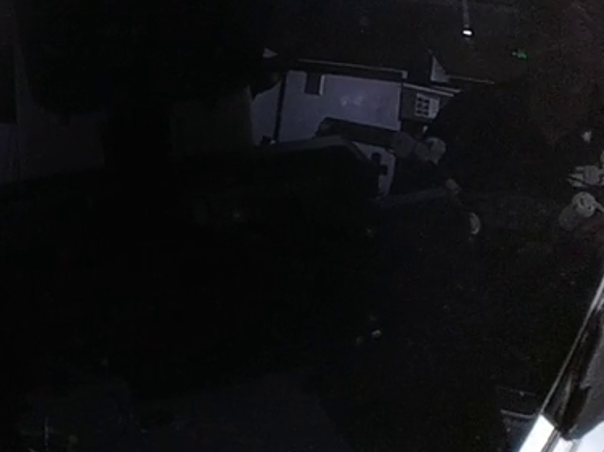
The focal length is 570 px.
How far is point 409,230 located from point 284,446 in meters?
0.033

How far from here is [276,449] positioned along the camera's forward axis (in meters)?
0.070

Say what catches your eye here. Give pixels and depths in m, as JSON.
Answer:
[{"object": "dark screen", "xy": [237, 156], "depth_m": 0.054}]

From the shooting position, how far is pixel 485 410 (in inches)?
2.63

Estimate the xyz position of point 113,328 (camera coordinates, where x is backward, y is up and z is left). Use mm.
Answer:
(-59, -11, 20)

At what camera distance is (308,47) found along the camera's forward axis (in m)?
0.050

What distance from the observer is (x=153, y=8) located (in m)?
0.047

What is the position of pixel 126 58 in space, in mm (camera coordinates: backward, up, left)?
(-49, 15, 16)

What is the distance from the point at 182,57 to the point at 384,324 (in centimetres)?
3.6

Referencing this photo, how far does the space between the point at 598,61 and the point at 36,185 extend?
0.185 feet

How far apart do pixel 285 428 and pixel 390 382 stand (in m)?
0.014

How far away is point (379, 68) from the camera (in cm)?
5.2

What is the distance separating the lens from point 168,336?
0.200ft

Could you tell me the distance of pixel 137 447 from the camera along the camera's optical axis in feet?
0.219

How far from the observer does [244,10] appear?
4.8cm
